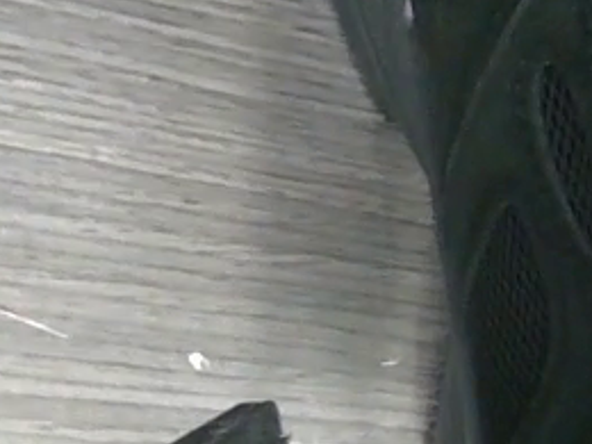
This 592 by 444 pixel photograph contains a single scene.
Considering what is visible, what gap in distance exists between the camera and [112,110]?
7.29 inches

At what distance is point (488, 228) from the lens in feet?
0.424

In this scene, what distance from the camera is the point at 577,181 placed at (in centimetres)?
11.7

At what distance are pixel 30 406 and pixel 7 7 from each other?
70 mm

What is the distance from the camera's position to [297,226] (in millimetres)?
189

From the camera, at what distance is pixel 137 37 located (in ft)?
0.602

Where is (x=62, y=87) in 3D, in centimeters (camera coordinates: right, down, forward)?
(-3.8, -2.2, 18.4)

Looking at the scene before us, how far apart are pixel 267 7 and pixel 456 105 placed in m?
0.061

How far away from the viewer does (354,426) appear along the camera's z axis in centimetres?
19.6

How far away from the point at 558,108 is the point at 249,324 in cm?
9.0

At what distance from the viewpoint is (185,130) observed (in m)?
0.186

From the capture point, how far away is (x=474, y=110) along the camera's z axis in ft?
0.424

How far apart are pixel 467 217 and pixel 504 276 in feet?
0.033

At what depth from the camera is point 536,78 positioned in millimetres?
121

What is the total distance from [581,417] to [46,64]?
0.372 feet

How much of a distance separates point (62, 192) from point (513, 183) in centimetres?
9.2

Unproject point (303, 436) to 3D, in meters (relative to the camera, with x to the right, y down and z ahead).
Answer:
(0.002, 0.042, 0.196)

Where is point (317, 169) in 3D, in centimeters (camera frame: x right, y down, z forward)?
(0.5, -1.0, 18.8)
